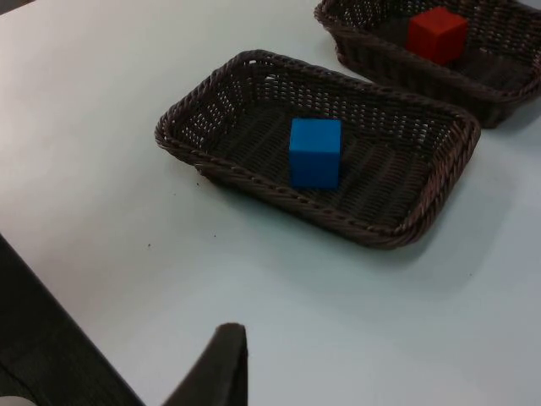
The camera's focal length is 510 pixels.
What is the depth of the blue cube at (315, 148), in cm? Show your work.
True span ≈ 6.9 cm
Edge pixels: (313, 188), (317, 119)
Span in pixels = √((317 - 313)² + (188 - 119)²) = 69 px
Distance = focal length · true span / span in pixels = 510 · 6.9 / 69 = 51.0 cm
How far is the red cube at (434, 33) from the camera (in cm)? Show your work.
True span ≈ 6.9 cm
Edge pixels: (409, 25), (463, 43)
Span in pixels = √((463 - 409)² + (43 - 25)²) = 57 px
Distance = focal length · true span / span in pixels = 510 · 6.9 / 57 = 61.7 cm
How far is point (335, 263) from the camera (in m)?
0.478
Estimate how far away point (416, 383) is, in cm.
39.9
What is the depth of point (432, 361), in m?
0.410
